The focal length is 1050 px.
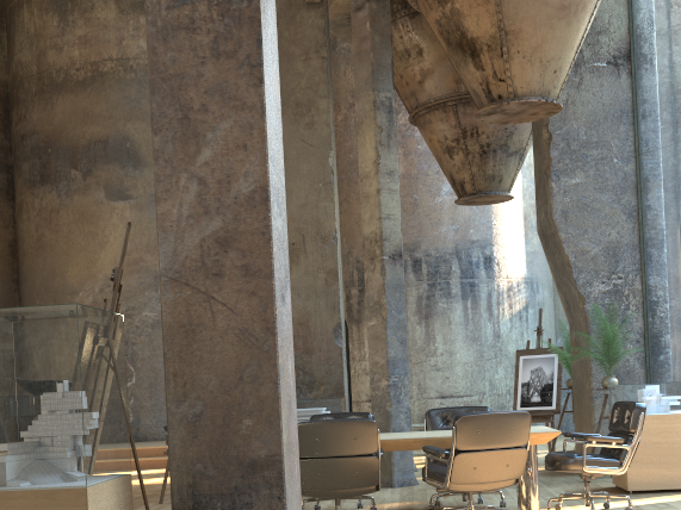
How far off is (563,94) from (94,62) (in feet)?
34.7

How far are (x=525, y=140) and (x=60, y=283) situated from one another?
940 cm

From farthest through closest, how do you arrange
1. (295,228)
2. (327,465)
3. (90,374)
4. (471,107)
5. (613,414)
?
1. (90,374)
2. (471,107)
3. (295,228)
4. (613,414)
5. (327,465)

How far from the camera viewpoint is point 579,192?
11921 millimetres

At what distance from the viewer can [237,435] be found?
17.8ft

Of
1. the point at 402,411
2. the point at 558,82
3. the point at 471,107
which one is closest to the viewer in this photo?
the point at 558,82

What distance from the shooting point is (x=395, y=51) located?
14751mm

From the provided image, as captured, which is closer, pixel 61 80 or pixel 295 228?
pixel 295 228

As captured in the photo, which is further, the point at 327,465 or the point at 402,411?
the point at 402,411

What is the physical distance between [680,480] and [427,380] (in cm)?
928

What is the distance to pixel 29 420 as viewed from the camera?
4703cm

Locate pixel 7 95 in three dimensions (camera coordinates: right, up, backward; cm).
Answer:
(-678, 321, -2174)

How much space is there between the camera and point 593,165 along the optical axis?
11.9 meters

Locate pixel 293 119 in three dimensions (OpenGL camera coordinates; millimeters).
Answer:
(-558, 1581, -12765)

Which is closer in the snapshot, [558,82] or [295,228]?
[558,82]

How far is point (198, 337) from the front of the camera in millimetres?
5498

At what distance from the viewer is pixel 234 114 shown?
5633mm

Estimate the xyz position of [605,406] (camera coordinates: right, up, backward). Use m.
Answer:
(2.78, -1.60, -11.00)

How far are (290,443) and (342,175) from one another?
14120 millimetres

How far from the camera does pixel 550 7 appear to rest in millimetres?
9825

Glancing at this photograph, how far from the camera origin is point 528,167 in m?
20.0

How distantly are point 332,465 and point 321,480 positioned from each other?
149mm

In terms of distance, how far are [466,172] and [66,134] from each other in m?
8.61
